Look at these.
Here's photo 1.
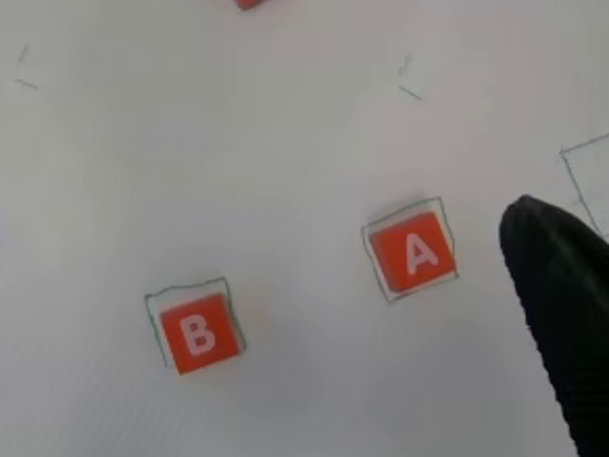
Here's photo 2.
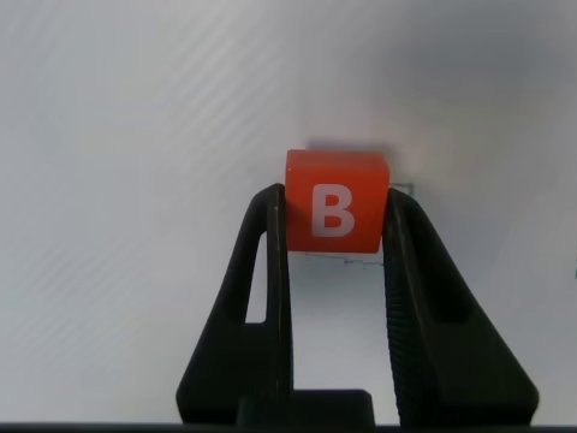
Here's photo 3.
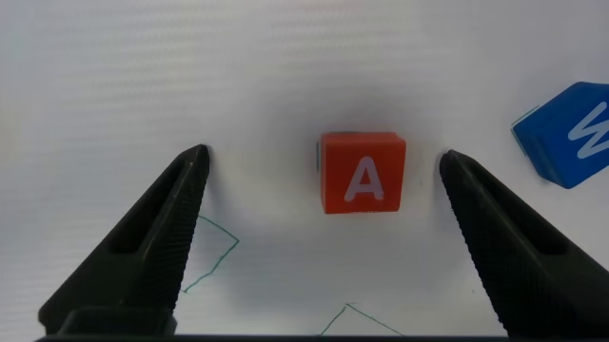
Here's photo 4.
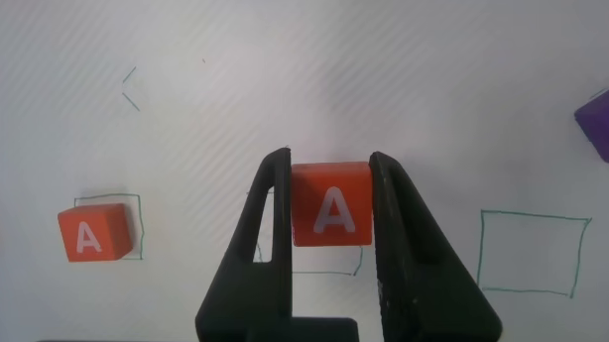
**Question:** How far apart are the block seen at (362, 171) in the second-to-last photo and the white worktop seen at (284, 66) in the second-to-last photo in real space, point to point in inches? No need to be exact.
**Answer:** 2 inches.

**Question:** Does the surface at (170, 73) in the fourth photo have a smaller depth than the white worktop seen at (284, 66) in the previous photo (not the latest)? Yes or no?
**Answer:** No.

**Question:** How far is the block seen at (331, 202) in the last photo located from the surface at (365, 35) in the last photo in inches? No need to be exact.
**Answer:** 3 inches.

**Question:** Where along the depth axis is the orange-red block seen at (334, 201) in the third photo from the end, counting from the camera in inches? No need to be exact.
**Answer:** 5 inches.

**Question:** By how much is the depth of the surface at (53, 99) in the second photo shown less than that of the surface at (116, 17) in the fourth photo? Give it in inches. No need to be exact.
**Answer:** 1 inch.

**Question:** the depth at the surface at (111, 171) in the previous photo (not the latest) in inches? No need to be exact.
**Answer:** 5 inches.

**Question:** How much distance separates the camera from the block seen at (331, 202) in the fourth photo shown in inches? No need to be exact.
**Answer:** 5 inches.

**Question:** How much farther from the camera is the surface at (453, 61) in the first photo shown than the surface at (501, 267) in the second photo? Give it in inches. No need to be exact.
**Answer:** 8 inches.

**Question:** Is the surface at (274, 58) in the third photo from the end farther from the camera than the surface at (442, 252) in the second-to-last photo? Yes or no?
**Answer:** No.

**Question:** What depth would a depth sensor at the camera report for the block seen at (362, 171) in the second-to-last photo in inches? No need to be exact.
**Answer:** 4 inches.

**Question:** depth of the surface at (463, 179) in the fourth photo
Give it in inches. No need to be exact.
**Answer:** 6 inches.

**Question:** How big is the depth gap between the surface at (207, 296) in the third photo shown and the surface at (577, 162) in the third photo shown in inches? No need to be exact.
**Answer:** 1 inch.

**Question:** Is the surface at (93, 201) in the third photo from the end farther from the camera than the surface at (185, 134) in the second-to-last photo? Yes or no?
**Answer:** Yes.

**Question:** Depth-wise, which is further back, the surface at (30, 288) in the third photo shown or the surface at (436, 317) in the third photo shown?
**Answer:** The surface at (436, 317) in the third photo shown.

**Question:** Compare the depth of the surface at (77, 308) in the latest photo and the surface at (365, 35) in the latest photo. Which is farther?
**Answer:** The surface at (77, 308) in the latest photo.

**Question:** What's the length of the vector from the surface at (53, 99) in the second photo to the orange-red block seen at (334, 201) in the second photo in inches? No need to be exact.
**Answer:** 4 inches.

